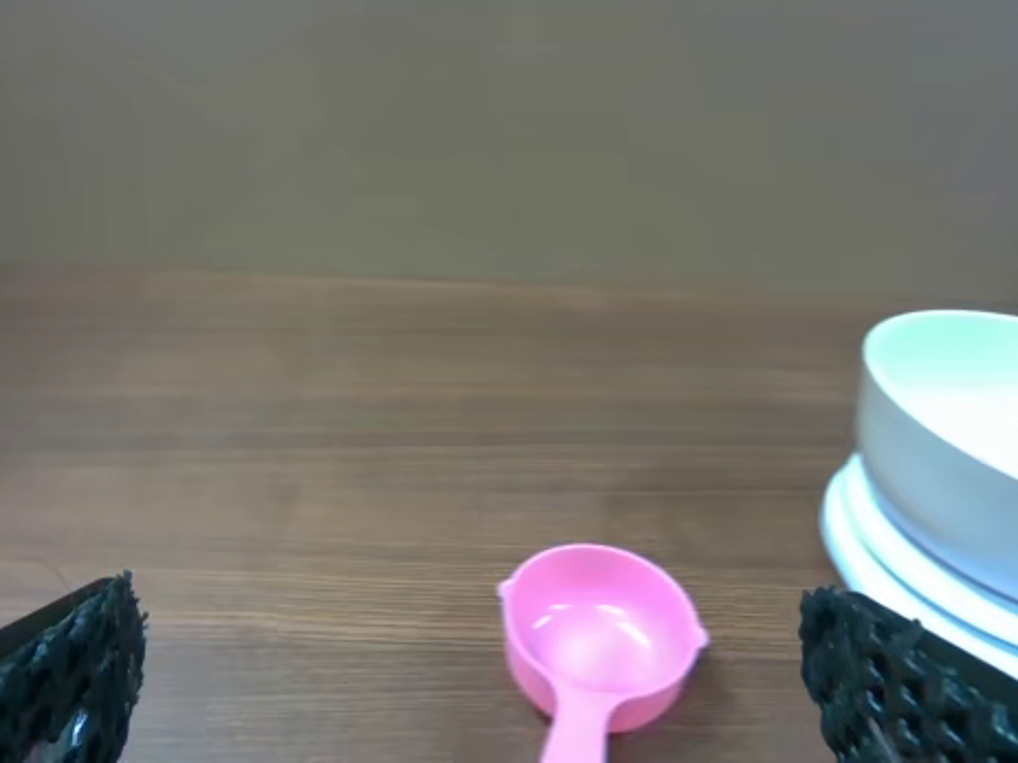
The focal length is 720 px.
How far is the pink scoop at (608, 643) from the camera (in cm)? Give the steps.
Actual size ≈ 7.4 cm
Opposite edges: (513, 676), (696, 613)
Size in pixels = sqrt((696 - 513)^2 + (676 - 613)^2) = 194 px
Depth = focal length * actual size / size in pixels = 720 * 7.4 / 194 = 27.5 cm
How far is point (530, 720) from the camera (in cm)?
26.5
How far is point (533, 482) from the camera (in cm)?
38.6
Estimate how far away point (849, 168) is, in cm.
57.8
